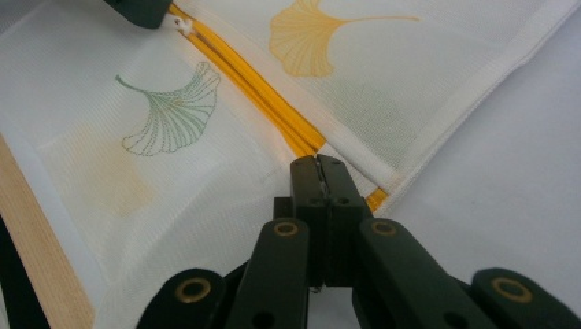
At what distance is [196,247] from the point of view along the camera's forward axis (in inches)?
3.71

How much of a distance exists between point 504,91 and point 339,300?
3.70 inches

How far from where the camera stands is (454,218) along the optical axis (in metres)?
0.095

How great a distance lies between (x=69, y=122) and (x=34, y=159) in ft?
0.068

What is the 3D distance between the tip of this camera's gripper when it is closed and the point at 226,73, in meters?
0.063

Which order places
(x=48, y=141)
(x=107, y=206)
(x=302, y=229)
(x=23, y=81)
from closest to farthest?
(x=302, y=229) < (x=107, y=206) < (x=48, y=141) < (x=23, y=81)

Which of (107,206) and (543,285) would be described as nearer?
(543,285)

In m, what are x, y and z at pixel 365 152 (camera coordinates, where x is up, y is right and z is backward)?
(0.004, 0.024, -0.096)

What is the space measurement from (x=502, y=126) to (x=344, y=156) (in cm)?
5.8

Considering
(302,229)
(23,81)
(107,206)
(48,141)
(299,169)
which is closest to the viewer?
(302,229)

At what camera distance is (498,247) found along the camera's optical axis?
0.092 m

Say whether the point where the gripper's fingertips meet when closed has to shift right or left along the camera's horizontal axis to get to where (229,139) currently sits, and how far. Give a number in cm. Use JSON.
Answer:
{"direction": "left", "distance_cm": 3.0}

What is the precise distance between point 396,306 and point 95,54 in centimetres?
17.3

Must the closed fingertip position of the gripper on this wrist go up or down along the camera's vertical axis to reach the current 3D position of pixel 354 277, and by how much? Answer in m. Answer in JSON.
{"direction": "down", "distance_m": 0.021}

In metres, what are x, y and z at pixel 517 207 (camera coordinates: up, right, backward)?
(-0.014, 0.072, -0.094)

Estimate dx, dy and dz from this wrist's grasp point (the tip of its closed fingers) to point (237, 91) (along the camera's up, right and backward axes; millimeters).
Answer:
(38, -31, -14)

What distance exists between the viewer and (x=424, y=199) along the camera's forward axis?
8.8 cm

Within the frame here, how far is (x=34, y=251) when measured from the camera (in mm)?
107

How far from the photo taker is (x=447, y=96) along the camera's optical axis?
0.107 meters

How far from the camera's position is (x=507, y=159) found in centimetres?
10.0

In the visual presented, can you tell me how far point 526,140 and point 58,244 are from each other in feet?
0.551

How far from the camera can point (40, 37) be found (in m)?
0.167

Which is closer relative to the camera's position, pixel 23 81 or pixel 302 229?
pixel 302 229

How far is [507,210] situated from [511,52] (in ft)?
0.202

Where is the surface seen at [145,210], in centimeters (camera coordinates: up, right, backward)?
(-1.6, -5.0, -10.3)

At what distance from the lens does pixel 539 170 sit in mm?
97

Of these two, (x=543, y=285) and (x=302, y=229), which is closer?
(x=302, y=229)
